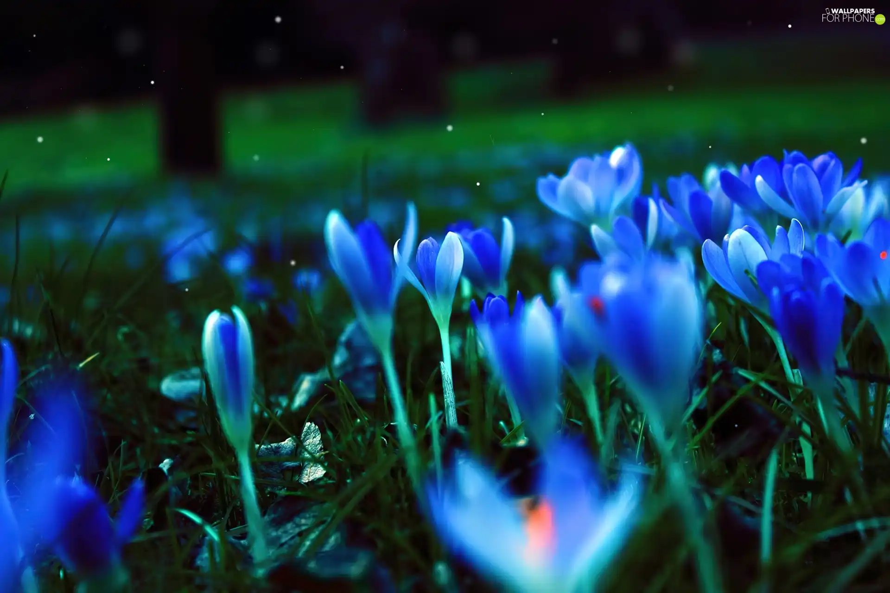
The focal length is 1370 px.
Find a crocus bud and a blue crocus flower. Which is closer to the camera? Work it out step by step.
Crocus bud: pixel (369, 270), depth ≈ 37.9 cm
Blue crocus flower: pixel (648, 328), depth ≈ 32.3 cm
Compare the depths: 32.3 < 37.9
Closer to the camera: blue crocus flower
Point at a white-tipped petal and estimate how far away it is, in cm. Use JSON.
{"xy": [244, 358], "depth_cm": 37.8}
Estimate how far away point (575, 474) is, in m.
0.30
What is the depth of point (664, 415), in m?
0.34
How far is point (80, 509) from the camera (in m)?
0.35
